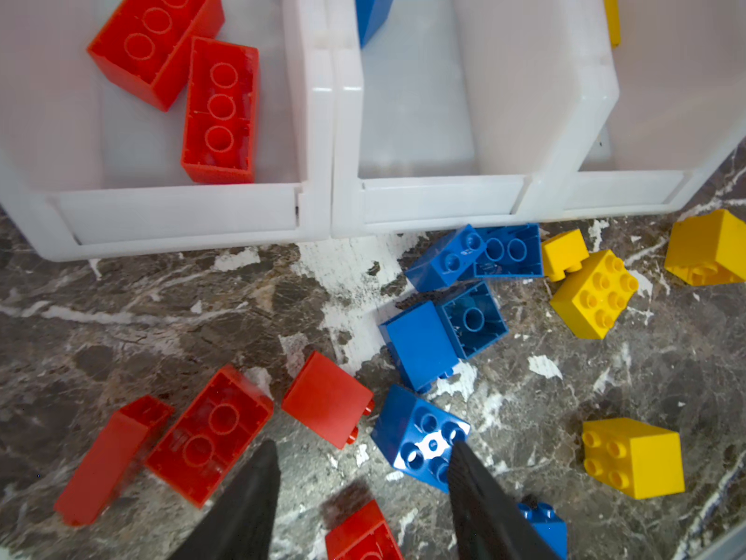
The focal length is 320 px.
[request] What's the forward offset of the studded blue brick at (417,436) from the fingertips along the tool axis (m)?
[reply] 0.04 meters
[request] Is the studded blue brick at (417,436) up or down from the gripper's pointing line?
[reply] Down
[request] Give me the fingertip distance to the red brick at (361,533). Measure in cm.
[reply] 9 centimeters
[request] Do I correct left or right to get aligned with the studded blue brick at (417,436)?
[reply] Right
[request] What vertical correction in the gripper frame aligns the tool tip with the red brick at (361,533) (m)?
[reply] 0.08 meters down
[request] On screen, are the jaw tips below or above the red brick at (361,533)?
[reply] Above
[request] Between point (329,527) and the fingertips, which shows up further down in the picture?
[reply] Point (329,527)
